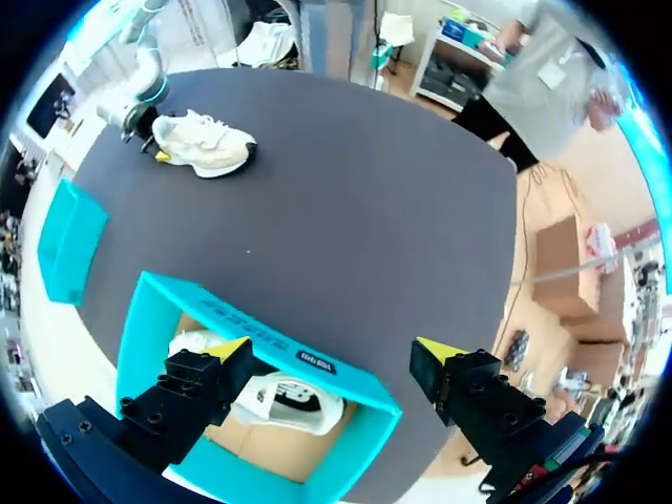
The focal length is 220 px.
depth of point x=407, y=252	38 centimetres
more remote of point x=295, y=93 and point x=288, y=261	point x=295, y=93
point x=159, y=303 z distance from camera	26 centimetres
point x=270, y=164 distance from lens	41 centimetres
